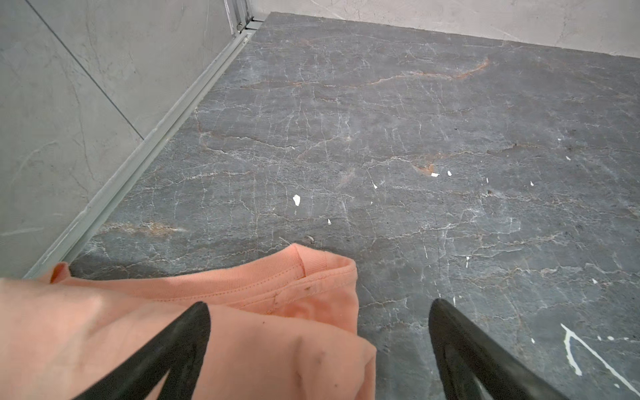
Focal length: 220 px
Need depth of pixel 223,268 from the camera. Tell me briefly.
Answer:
16.6 cm.
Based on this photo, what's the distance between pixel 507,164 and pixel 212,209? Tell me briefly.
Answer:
They're about 27.6 cm apart.
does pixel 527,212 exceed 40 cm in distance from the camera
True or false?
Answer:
False.
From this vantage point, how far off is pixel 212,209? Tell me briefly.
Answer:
The camera is 19.1 cm from pixel 212,209.
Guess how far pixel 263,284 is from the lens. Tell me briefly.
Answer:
Approximately 15.4 cm.
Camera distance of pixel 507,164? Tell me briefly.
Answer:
It's 21.5 cm away.
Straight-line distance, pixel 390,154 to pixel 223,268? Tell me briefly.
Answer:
roughly 17.5 cm
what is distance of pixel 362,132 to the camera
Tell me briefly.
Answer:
Close to 23.7 cm.
